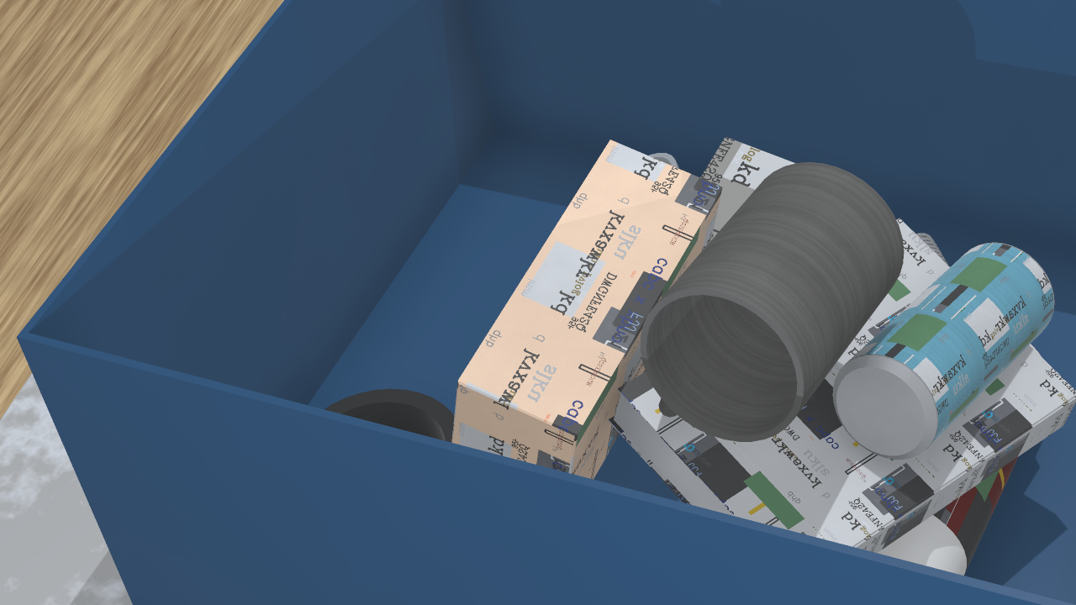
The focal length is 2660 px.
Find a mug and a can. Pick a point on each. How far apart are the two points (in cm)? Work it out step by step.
Mug: at (788, 275), depth ≈ 113.6 cm
Can: at (943, 350), depth ≈ 120.8 cm
Gap across the image ≈ 8.4 cm
Depth gap = 120.8 - 113.6 = 7.2 cm
Distance = √(gap across the image² + depth gap²) = √(8.4² + 7.2²) = 11.1 cm
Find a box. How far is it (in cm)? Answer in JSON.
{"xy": [583, 315], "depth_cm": 122.8}
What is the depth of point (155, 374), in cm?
117.5
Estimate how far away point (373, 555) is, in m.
1.201
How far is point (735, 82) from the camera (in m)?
1.466
